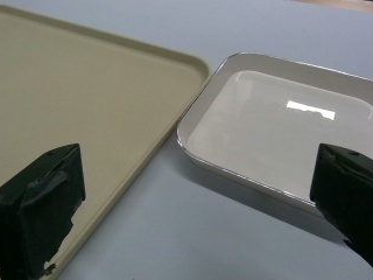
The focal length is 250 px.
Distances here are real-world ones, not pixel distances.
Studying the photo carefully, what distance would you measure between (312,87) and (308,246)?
0.523ft

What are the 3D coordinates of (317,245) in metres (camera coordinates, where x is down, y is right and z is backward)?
(0.062, 0.077, -0.152)

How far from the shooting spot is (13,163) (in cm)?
18.4

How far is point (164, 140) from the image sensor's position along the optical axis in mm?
200

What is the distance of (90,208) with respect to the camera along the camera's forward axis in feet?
0.526

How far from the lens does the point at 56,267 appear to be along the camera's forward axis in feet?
0.440

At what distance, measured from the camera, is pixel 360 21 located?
0.356 meters

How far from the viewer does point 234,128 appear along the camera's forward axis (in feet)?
0.699

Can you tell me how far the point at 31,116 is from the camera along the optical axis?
219 mm

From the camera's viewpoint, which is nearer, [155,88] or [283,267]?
[283,267]

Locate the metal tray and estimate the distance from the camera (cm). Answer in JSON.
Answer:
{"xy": [292, 131], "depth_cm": 21.2}

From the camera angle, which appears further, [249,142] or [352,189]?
[249,142]

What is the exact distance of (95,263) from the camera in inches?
5.57

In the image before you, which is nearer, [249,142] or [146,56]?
[249,142]

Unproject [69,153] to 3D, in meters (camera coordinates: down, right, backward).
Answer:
(0.004, -0.038, -0.080)

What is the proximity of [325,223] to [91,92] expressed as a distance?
0.218 metres

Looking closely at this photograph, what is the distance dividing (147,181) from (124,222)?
3.3cm

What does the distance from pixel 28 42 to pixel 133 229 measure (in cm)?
28.4
